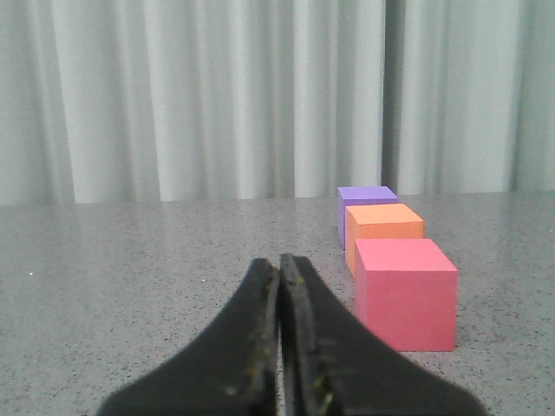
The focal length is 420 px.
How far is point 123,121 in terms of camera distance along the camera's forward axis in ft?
2.443

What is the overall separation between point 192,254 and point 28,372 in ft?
0.713

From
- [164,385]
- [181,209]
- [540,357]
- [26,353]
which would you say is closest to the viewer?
[164,385]

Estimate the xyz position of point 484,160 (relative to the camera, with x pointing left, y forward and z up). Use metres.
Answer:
(-0.348, 0.724, 0.047)

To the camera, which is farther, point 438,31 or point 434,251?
point 438,31

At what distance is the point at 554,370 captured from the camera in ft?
0.895

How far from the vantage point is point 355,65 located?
69.1 centimetres

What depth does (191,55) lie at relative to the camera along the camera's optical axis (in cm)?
71.0

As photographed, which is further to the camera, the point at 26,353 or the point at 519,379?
the point at 26,353

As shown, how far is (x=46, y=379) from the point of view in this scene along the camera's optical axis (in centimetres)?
28.2

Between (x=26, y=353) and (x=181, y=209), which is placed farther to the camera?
(x=181, y=209)

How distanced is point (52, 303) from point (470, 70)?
67.4 cm

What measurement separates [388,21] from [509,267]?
0.441 m

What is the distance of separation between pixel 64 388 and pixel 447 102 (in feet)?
2.229

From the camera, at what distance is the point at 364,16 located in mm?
667

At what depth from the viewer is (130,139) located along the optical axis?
75.5cm

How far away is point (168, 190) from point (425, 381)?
2.300 feet

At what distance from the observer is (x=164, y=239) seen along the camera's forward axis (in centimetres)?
54.3

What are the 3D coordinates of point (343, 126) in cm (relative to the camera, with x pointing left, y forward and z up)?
(-11.2, 72.5, 10.5)

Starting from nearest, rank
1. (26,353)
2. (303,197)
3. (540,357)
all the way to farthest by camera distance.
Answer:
(540,357) → (26,353) → (303,197)

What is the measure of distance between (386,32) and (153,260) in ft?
1.671

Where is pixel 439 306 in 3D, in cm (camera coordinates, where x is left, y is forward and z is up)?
(-10.9, 28.9, -8.0)

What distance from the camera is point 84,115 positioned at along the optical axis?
711 millimetres
